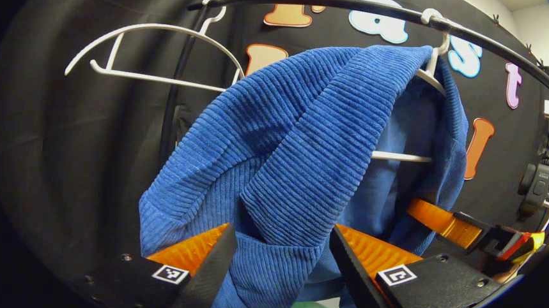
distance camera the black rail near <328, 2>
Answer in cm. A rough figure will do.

About 17 centimeters from the camera.

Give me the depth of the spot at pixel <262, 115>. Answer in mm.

Depth: 115 millimeters.

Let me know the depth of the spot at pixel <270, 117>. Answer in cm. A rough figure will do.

Depth: 12 centimeters.

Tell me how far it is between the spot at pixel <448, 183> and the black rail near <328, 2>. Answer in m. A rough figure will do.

Somewhere around 0.29 meters.

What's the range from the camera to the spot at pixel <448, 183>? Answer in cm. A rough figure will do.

18 centimeters from the camera.

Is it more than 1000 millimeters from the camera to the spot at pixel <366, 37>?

No

